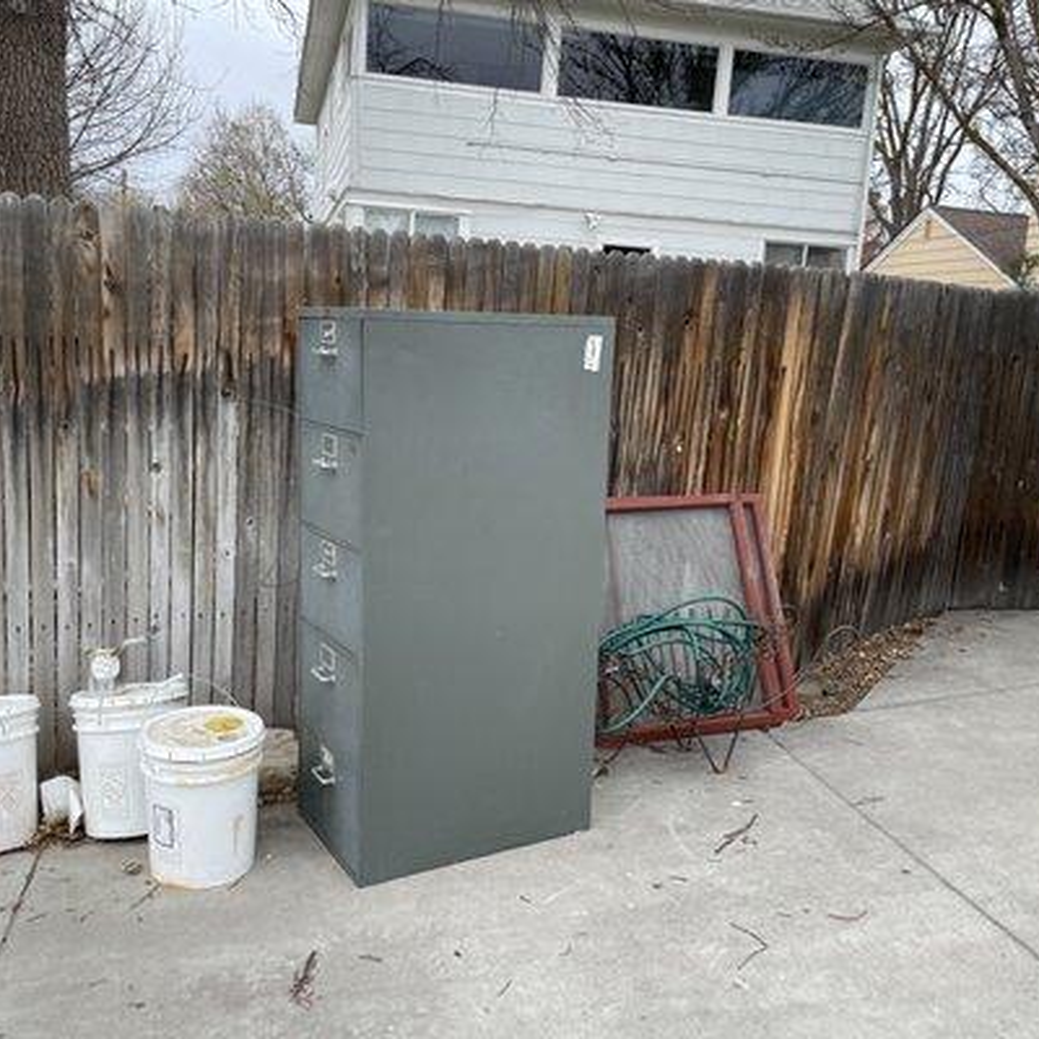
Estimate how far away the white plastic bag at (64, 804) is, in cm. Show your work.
Endpoints: (68, 775), (68, 833)
True size: about 19.5 cm
Size in pixels = 833 - 775 = 58 px
Focal length: about 1000 px
Distance = focal length * true size / size in pixels = 1000 * 19.5 / 58 = 336.2 cm
